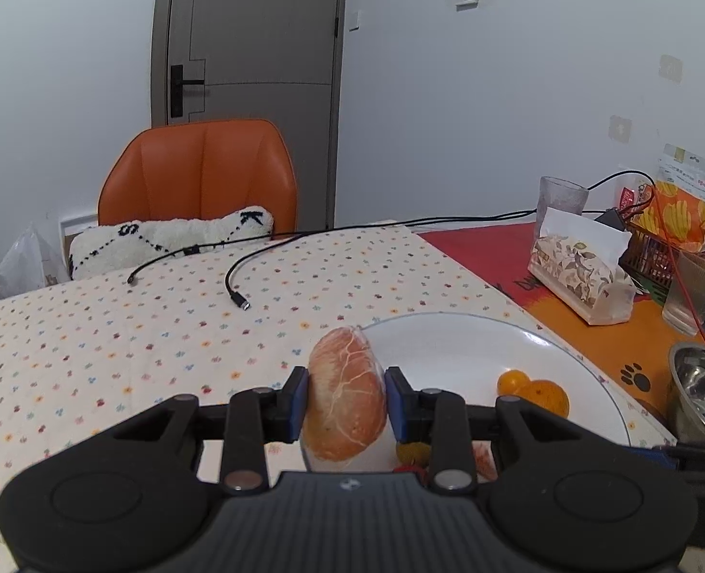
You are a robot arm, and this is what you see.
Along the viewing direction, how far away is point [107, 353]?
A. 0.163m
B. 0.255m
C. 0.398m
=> B. 0.255m
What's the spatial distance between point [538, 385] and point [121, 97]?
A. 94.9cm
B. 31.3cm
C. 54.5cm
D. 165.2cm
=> D. 165.2cm
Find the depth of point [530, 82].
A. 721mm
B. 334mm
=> A. 721mm
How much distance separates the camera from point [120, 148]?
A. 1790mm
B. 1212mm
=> B. 1212mm
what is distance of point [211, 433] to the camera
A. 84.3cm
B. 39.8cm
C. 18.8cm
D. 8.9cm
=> D. 8.9cm
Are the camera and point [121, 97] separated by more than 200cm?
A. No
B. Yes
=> A. No
